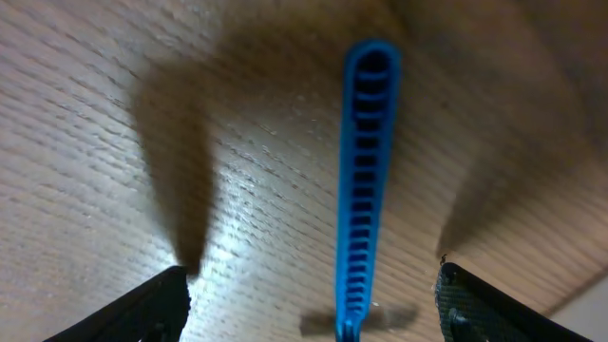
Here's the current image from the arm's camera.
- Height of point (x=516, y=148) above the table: 0.000 m
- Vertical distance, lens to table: 0.073 m
